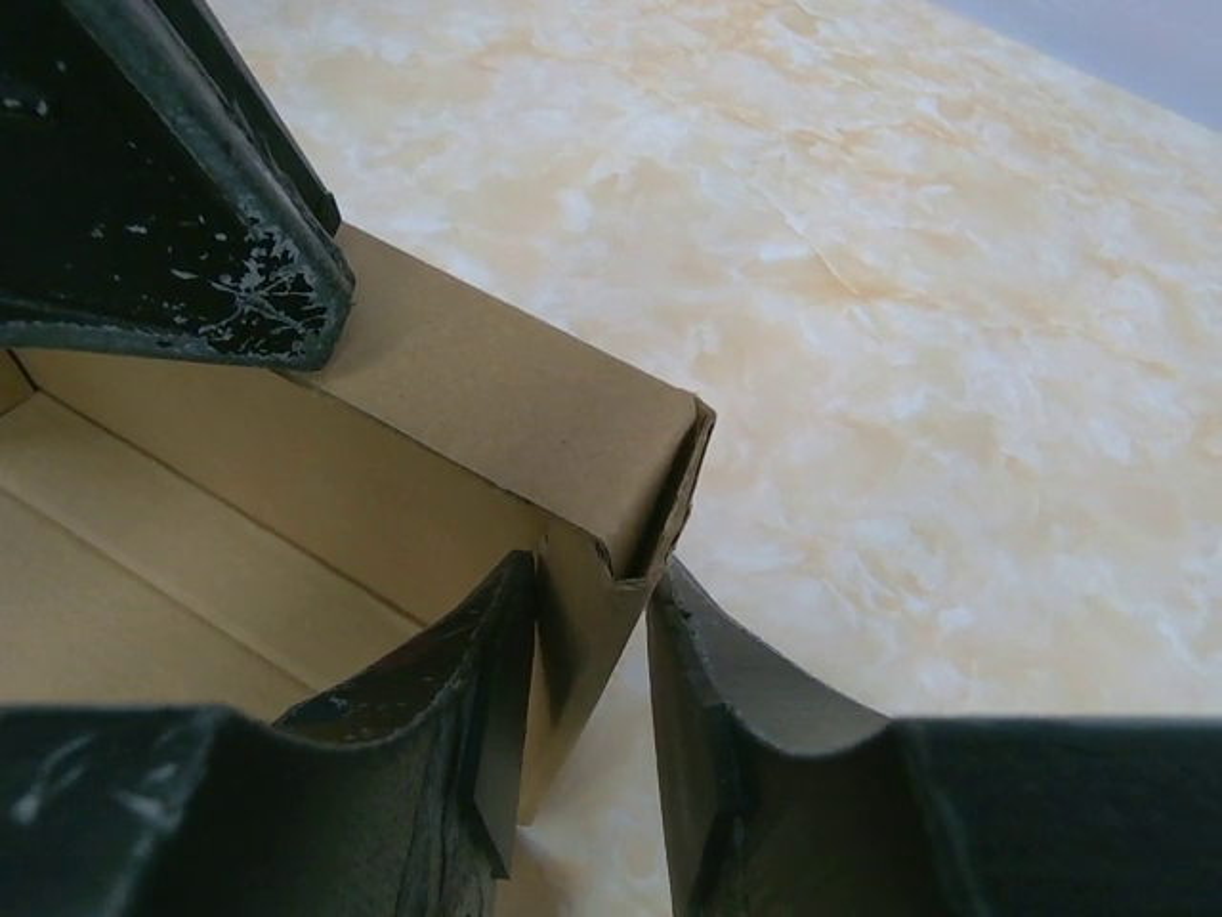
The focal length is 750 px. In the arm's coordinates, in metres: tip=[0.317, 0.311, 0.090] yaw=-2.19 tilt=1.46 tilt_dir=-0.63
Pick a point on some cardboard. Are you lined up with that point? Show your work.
Cardboard: pixel (222, 533)
Spot straight below the gripper: (592, 566)
Error right in the image ≈ -0.100 m
Error up in the image ≈ 0.037 m
Image right, in the arm's axes = (cos(yaw), sin(yaw)) = (cos(-2.19), sin(-2.19)) = (-0.580, -0.814)
Image up, in the arm's axes = (-sin(yaw), cos(yaw)) = (0.814, -0.580)
Move = error right × image right + error up × image up = -0.100 × (-0.580, -0.814) + 0.037 × (0.814, -0.580) = (0.088, 0.060) m
Target = tip + move = (0.317, 0.311) + (0.088, 0.060) = (0.405, 0.371) m
Distance to move = √(0.088² + 0.060²) = 0.107 m
Lined up (within 0.02 m)? 0.107 ≥ 0.02, so no
